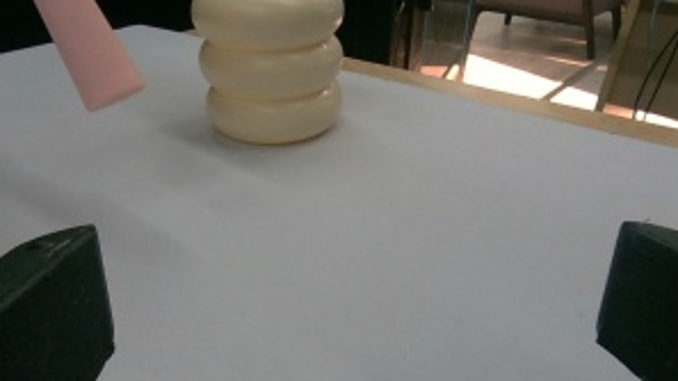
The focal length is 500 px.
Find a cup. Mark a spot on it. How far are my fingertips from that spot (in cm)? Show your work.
Where the fingertips would meet: at (357, 288), depth ≈ 11.2 cm
Cup: at (272, 58), depth ≈ 31.9 cm
Forward = object depth − fingertip depth = 31.9 − 11.2 = 20.7 cm
Right of the fingertips ≈ -3.8 cm
Down from the fingertips ≈ -13.3 cm
Total distance = √(forward² + right² + down²) = √(20.7² + (-3.8)² + (-13.3)²) = 24.9 cm
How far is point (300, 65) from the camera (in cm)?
32.4
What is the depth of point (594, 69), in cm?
283.4
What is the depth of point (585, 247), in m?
0.25
